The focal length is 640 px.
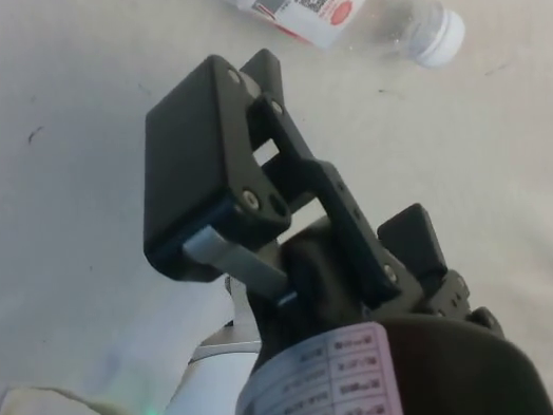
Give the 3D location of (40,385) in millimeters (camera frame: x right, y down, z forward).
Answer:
(-218, 165, 585)

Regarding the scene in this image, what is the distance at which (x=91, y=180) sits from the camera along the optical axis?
1.453ft

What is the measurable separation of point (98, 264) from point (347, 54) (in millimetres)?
247

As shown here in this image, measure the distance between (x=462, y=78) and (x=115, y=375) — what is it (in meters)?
0.384

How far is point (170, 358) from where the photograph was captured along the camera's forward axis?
0.560 metres

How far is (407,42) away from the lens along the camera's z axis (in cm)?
36.3

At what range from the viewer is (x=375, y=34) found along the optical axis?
0.343 meters

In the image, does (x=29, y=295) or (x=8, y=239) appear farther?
(x=29, y=295)

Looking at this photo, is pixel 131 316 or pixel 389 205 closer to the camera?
pixel 389 205

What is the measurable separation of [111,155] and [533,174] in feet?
1.010

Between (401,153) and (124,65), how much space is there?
0.655 ft

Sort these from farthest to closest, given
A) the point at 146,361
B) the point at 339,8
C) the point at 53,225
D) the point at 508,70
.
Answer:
1. the point at 146,361
2. the point at 53,225
3. the point at 508,70
4. the point at 339,8

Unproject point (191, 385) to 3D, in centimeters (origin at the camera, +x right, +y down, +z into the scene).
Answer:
(-7.4, 15.5, 55.2)

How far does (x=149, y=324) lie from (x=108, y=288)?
0.053 meters

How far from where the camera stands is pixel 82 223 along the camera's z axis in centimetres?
46.7

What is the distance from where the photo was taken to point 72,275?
49.9 cm

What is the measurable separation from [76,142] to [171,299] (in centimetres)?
16.6

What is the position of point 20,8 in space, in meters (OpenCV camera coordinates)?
(-0.143, -0.111, 0.363)

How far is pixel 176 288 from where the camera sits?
1.715 ft

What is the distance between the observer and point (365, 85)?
422 millimetres

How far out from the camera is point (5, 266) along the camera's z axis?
48.6 centimetres

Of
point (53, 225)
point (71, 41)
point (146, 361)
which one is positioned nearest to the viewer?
point (71, 41)

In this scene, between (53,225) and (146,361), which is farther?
(146,361)
